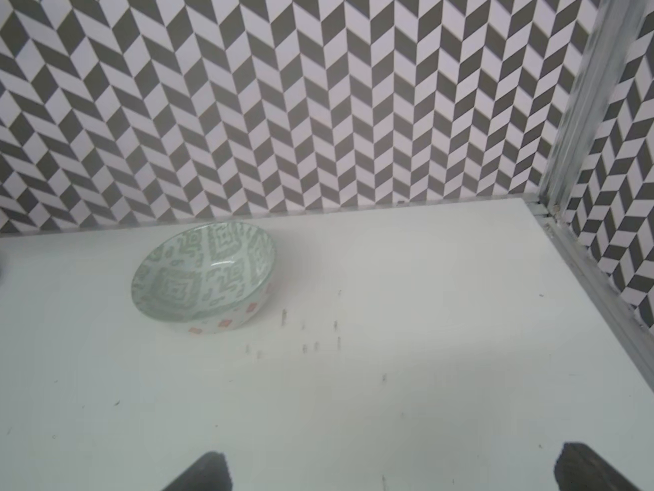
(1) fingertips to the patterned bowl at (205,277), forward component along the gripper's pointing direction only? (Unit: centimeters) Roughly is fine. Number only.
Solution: 24
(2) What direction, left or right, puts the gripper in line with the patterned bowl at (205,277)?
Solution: left
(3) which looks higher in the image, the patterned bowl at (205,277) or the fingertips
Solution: the patterned bowl at (205,277)
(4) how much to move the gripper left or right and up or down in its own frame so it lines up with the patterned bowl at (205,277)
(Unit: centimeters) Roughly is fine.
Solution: left: 16, down: 8
